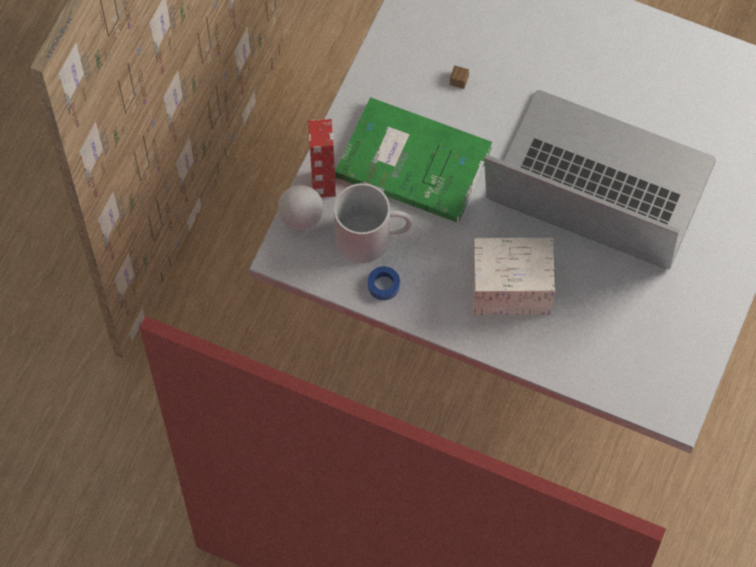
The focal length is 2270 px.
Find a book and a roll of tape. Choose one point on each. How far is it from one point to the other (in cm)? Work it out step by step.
Book: pixel (414, 159), depth ≈ 379.4 cm
Roll of tape: pixel (383, 273), depth ≈ 372.1 cm
Difference across the image ≈ 19.7 cm
Depth difference = 379.4 - 372.1 = 7.3 cm
Total distance = √(difference across the image² + depth difference²) = √(19.7² + 7.3²) = 21.0 cm
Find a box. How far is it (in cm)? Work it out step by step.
Location: (512, 276)
Edge pixels: (472, 276), (554, 276)
Apparent size = 554 - 472 = 82 px
Real size ≈ 13.1 cm
Depth = focal length · real size / apparent size = 2270 · 13.1 / 82 = 362.6 cm
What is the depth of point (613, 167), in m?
3.798
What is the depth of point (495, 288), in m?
3.617
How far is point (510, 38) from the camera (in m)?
3.911
